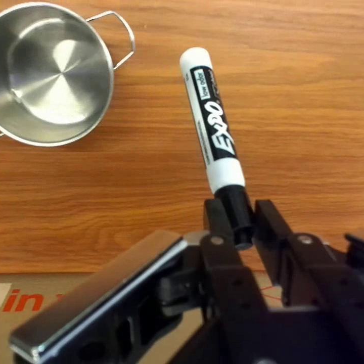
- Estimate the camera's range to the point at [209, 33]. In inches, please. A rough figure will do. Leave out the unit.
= 12
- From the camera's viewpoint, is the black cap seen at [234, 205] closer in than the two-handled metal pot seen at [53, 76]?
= yes
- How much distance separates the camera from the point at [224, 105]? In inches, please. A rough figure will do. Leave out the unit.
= 13
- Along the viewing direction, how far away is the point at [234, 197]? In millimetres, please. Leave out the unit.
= 164
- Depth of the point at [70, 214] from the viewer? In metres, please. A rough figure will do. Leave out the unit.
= 0.36
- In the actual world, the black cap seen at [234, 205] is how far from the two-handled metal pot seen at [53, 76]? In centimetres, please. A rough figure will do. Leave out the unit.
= 23
